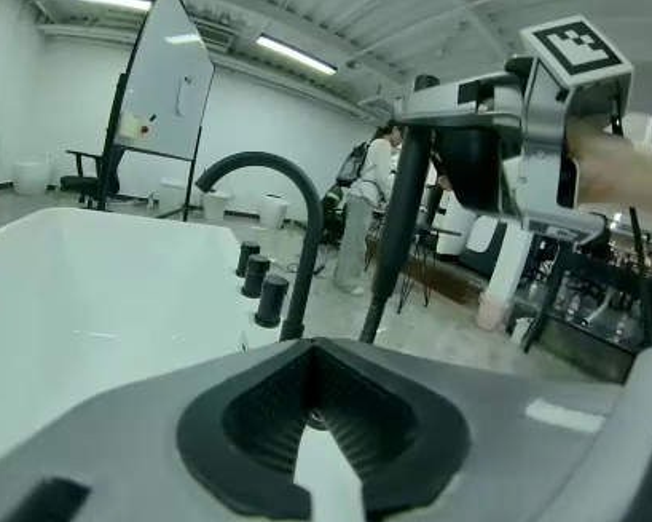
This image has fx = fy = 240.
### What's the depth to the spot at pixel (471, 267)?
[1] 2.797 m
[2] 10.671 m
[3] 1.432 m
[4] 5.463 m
[1]

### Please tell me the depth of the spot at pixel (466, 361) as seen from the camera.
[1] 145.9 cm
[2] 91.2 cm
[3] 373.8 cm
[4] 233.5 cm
[1]

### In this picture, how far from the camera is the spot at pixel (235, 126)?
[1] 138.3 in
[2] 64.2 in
[1]

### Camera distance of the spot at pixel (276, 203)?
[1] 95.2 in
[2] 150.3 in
[2]

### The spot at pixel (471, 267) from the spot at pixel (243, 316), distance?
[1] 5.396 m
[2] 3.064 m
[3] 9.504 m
[2]

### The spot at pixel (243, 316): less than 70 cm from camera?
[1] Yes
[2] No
[1]

